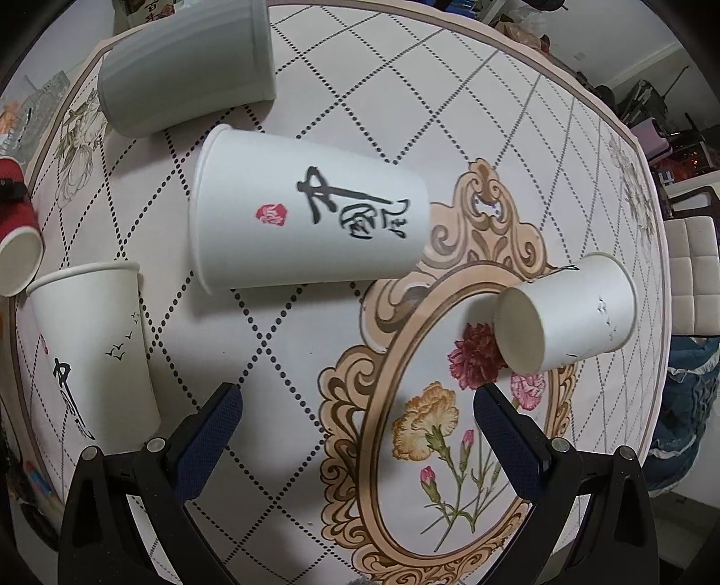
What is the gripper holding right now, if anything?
Nothing, it's empty
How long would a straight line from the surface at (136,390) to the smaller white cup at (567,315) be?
About 8.9 in
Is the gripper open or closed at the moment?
The gripper is open.
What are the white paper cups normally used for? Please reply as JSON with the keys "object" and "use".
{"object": "paper cup", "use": "holding drinks"}
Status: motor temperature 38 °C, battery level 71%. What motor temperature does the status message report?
The motor temperature is reported as 38 °C.
